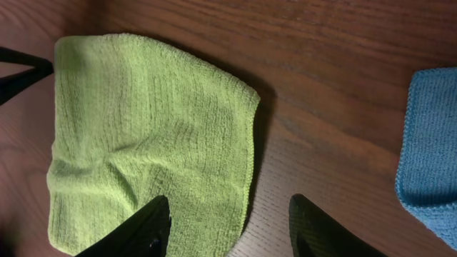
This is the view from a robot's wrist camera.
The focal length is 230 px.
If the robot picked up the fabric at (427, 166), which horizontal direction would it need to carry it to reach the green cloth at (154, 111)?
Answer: left
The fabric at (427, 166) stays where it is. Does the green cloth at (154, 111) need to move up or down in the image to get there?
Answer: down
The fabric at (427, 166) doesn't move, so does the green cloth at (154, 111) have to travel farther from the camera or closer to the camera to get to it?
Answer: closer
